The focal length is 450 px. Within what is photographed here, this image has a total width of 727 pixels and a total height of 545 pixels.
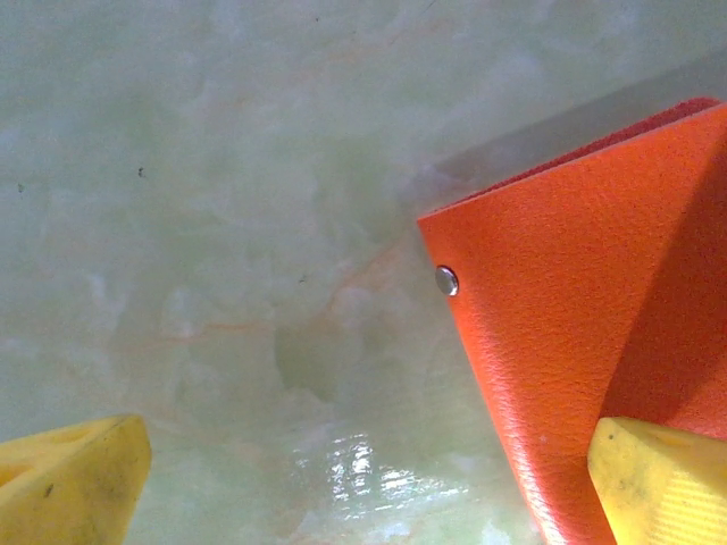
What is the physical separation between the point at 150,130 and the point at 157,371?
0.056 m

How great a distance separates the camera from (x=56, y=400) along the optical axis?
0.107 meters

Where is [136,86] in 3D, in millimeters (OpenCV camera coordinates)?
(-50, -41, 98)

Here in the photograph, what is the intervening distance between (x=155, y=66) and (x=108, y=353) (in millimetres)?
67

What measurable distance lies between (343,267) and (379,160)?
0.025 m

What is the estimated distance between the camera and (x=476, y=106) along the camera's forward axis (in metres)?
0.097

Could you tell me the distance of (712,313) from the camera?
0.282ft

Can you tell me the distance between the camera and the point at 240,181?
10.0cm

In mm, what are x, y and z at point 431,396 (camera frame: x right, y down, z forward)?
(16, 29, 104)

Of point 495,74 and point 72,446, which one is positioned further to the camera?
point 495,74

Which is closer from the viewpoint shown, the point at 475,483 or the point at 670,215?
the point at 670,215

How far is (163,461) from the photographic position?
108 mm

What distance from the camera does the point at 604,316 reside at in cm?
8.6

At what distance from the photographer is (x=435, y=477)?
0.349 ft

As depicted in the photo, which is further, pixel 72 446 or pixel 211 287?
pixel 211 287

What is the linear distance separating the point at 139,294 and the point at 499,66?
0.314ft

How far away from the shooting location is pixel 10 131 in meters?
0.100

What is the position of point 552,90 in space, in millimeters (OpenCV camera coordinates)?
(41, -39, 96)

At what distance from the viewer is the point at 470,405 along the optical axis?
0.341 feet

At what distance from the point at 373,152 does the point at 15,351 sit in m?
0.097

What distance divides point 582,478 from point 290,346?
68mm
